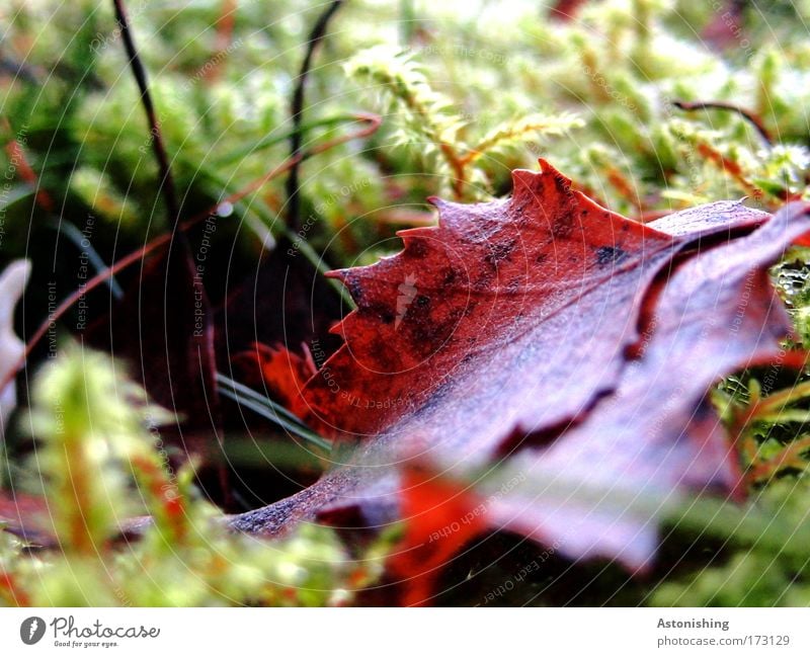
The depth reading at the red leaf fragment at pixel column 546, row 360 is 3.9 in.
